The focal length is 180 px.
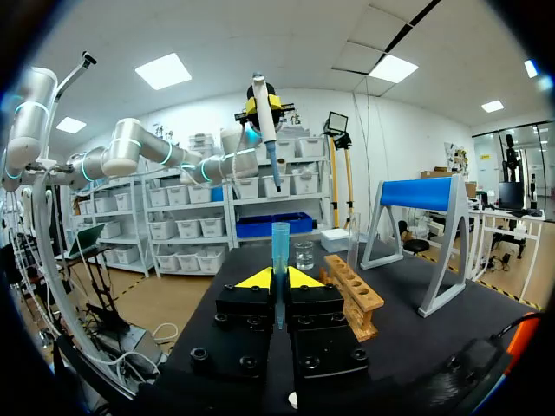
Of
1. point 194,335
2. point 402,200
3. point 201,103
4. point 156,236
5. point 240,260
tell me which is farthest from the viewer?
point 201,103

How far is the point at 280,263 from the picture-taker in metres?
0.114

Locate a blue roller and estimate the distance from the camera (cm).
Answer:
(421, 191), 32.0 cm

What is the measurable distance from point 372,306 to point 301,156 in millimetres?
1993

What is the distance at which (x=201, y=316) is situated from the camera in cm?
33.0

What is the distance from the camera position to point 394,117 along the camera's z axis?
8.624 feet

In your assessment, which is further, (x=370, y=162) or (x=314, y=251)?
(x=370, y=162)

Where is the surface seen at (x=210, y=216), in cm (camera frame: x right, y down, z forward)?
(-99.1, 18.3, 242.5)

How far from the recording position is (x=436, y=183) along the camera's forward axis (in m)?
0.275

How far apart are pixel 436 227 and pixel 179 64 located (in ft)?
13.829

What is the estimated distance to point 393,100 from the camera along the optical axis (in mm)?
2614

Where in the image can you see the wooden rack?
(354, 294)

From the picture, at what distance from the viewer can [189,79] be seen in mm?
1778

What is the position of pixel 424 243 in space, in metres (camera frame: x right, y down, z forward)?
(1.526, 0.435, 1.471)

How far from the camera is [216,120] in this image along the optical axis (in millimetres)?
2435

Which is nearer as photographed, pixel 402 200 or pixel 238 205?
pixel 402 200

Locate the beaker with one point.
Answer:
(304, 253)

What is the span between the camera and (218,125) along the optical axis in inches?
96.09

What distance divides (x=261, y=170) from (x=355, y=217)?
84.60 inches

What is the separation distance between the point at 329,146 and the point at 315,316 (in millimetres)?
2075
